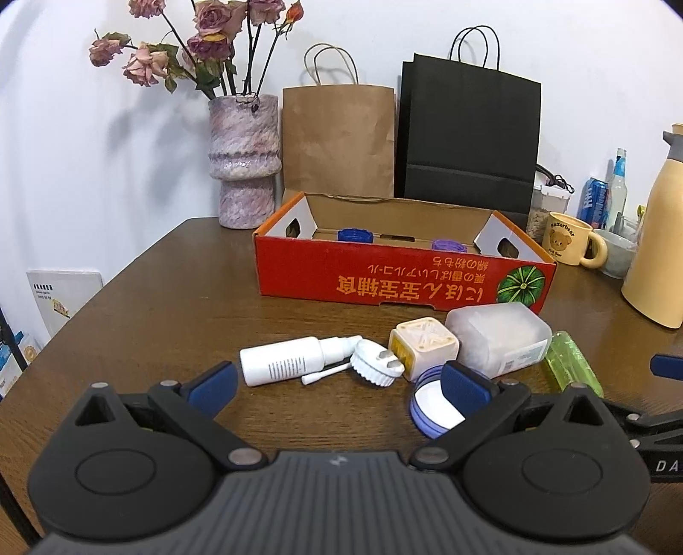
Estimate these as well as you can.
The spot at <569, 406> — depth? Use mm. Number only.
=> 71
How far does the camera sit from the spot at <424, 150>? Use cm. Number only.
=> 49.2
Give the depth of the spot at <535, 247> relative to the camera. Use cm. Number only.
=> 34.1
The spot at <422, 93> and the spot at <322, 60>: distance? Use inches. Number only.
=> 8.6
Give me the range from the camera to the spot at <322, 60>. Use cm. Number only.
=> 51.0
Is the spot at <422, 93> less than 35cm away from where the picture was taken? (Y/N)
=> N
